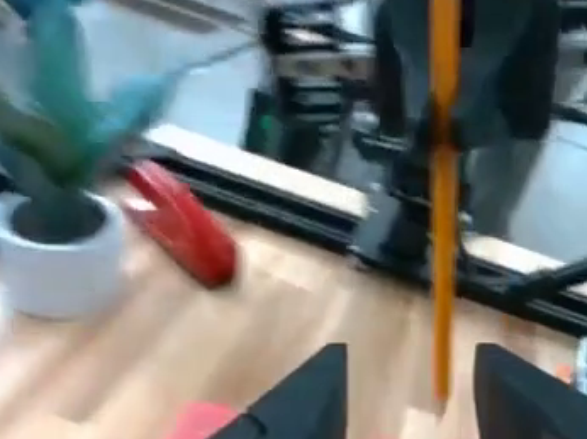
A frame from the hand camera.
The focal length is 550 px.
Left or right of the gripper: the pencil near (443, 144)? Right
The potted plant closer than 700 mm to the fingertips? True or false? True
Tell me whether the jaws would still fall short of the pencil near (443, 144) once pushed 200 mm along their axis. True or false? False
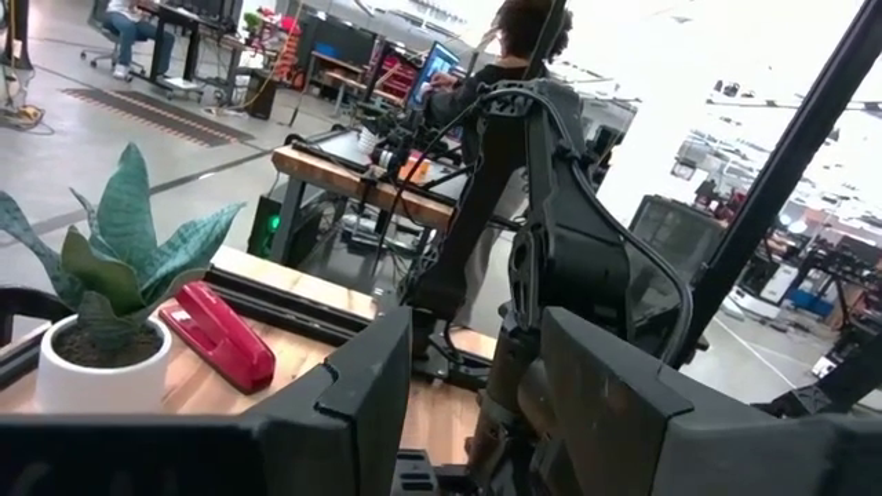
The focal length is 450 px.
Left or right of the gripper: the potted plant near (117, 273)? Left
Tell me whether the jaws would still fall short of the potted plant near (117, 273) once pushed 100 mm along their axis. True or false? True
